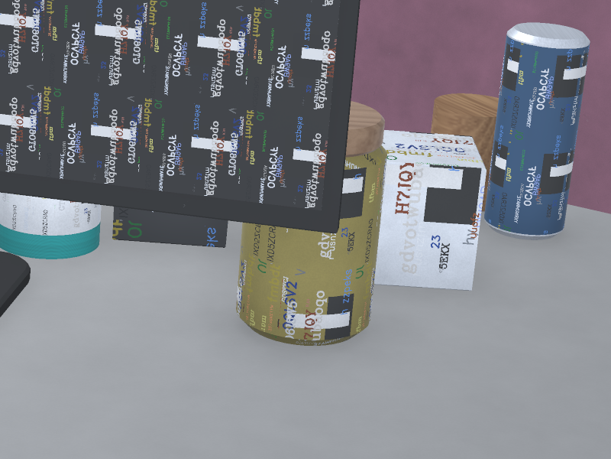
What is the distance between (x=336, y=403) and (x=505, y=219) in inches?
11.57

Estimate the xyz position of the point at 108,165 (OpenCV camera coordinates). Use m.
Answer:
(-0.100, -0.032, 0.867)

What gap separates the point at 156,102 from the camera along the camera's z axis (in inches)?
33.56

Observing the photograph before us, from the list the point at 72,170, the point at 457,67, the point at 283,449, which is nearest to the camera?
the point at 283,449

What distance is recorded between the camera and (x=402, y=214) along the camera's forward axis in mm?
997

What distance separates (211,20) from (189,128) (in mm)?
57

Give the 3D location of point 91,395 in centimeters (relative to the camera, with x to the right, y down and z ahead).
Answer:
(-10.6, 8.1, 83.9)

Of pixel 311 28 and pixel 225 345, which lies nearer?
pixel 311 28

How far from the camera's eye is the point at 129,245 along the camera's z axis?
1.041m

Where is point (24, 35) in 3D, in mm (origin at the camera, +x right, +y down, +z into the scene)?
(-141, -97, 851)

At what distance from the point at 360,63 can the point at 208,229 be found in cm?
62.0

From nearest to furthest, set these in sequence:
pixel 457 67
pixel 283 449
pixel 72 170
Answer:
1. pixel 283 449
2. pixel 72 170
3. pixel 457 67

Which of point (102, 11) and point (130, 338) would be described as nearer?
point (102, 11)

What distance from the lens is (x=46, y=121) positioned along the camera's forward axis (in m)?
0.864

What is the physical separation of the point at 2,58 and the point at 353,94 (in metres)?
0.816

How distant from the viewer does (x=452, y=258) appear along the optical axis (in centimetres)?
100.8

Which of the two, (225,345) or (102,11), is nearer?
(102,11)

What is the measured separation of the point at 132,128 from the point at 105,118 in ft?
0.048

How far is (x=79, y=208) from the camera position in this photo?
1.005m

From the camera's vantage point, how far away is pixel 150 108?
854 mm

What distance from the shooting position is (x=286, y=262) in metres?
0.898

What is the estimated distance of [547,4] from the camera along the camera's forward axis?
153.3 centimetres

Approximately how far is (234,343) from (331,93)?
6.16 inches
